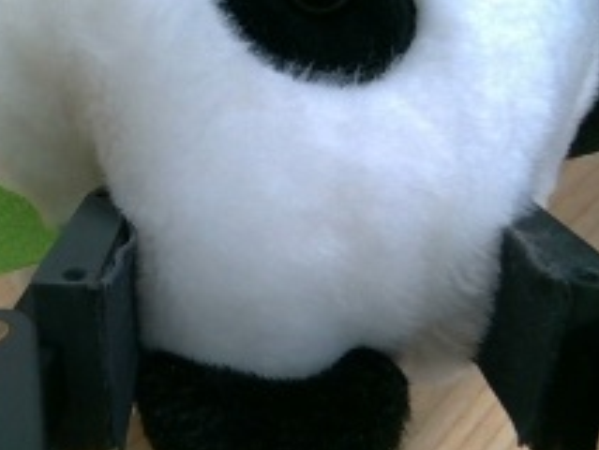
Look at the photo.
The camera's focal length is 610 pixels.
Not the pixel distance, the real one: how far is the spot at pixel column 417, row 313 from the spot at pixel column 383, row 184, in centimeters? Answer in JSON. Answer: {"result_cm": 2.0}
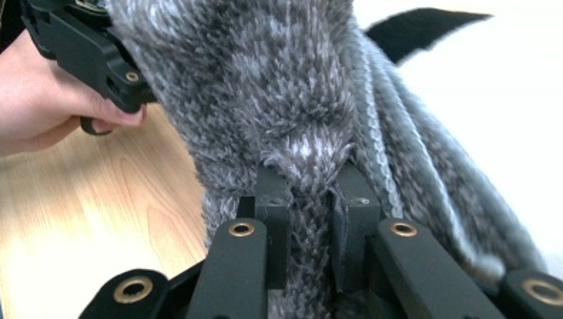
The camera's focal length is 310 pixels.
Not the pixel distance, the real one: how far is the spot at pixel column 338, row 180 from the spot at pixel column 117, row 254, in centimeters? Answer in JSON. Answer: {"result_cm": 20.5}
